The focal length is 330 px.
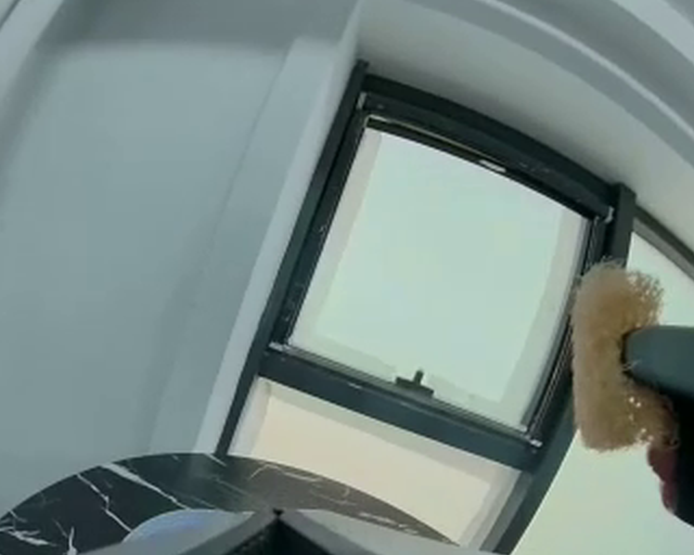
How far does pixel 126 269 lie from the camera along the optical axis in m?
0.565

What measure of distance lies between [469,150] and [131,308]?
0.986 m

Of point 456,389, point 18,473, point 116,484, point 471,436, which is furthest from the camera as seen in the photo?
point 456,389

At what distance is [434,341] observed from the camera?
38.09 inches

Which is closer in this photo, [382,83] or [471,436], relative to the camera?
[471,436]

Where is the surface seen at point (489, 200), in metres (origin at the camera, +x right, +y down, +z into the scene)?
(0.439, -0.245, 1.031)

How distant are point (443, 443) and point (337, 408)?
12.78 inches

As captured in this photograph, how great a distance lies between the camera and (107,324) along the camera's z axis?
545 mm

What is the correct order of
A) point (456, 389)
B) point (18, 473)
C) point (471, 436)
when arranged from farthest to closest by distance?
point (456, 389) → point (471, 436) → point (18, 473)

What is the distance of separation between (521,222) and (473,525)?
0.982m

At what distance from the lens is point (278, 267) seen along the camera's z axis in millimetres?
817

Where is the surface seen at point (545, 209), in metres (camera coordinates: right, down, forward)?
(0.644, -0.238, 1.049)

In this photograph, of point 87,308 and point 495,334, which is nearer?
point 87,308

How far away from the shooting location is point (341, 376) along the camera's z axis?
85.7cm

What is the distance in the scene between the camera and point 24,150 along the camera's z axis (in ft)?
1.913

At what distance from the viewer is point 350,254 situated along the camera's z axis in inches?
38.34

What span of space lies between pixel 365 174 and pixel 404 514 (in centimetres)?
90.3

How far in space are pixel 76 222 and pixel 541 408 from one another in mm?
1324

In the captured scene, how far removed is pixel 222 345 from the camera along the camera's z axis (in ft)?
1.785

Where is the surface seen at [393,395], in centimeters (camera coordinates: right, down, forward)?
(13.6, 31.8, 86.6)

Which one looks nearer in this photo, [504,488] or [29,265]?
[29,265]

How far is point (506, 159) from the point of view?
0.977 meters

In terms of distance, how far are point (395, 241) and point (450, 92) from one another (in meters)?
0.481
